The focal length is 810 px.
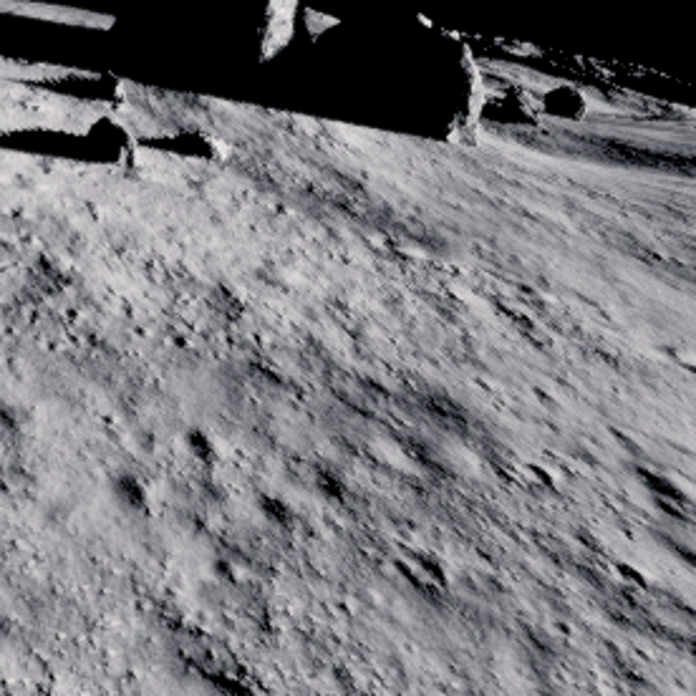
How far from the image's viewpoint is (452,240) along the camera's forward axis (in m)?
28.1

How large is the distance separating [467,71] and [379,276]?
2645cm

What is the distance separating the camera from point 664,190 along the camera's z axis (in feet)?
164

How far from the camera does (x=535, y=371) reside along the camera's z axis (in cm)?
1888

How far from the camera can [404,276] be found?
922 inches

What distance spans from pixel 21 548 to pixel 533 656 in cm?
625

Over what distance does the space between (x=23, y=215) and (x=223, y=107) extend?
18304mm

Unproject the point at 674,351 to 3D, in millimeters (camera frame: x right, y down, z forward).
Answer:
(9301, 71, 22319)

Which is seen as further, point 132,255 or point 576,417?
point 132,255

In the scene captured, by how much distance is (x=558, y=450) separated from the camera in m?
15.4

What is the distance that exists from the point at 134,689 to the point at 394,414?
7775mm

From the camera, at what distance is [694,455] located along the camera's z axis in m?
16.4

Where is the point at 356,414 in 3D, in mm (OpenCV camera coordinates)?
(208, 1191, 14842)

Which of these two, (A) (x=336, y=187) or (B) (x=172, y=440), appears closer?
(B) (x=172, y=440)

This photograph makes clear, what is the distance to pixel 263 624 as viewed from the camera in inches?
376

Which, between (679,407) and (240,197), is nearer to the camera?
(679,407)

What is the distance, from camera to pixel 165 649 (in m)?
8.90

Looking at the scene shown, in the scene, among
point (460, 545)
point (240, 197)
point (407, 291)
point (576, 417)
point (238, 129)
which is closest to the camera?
point (460, 545)

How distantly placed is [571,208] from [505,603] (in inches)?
1179

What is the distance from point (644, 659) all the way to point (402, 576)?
3.29 m

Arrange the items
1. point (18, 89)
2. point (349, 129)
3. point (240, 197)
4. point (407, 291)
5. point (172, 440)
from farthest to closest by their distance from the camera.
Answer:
1. point (349, 129)
2. point (18, 89)
3. point (240, 197)
4. point (407, 291)
5. point (172, 440)

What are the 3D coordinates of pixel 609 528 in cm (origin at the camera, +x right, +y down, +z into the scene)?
(432, 294, 1313)

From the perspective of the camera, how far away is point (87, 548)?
999 cm
